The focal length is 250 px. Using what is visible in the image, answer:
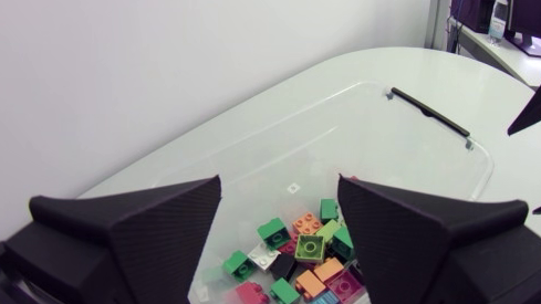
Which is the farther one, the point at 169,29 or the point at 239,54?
the point at 239,54

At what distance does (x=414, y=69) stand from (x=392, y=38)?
0.400m

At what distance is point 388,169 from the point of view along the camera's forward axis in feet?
0.961

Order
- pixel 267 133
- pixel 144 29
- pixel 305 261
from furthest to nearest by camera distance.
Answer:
pixel 144 29
pixel 305 261
pixel 267 133

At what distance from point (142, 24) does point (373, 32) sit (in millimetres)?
795

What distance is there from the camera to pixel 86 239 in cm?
4.4

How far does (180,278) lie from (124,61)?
0.435 m

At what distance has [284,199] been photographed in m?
0.321

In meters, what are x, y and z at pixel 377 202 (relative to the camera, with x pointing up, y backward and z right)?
(-0.017, -0.075, 0.034)

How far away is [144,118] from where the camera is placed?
465 millimetres

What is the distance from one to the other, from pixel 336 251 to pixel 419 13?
1295mm

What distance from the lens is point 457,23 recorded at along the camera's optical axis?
909mm

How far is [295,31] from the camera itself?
0.595 meters

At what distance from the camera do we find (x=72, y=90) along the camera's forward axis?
1.107 ft

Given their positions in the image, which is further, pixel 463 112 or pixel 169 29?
pixel 463 112

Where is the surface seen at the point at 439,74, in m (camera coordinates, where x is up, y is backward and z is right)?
(0.209, -0.584, 0.494)

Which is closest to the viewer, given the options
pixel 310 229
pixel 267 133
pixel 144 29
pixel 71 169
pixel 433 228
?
pixel 433 228

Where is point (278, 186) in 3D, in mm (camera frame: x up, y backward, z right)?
(-41, -300, 9)

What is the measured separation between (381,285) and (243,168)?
0.197 m

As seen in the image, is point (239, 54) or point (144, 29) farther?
point (239, 54)

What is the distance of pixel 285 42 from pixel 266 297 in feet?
1.848

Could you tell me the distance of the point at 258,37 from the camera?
536mm

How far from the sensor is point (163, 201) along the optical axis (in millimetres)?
66
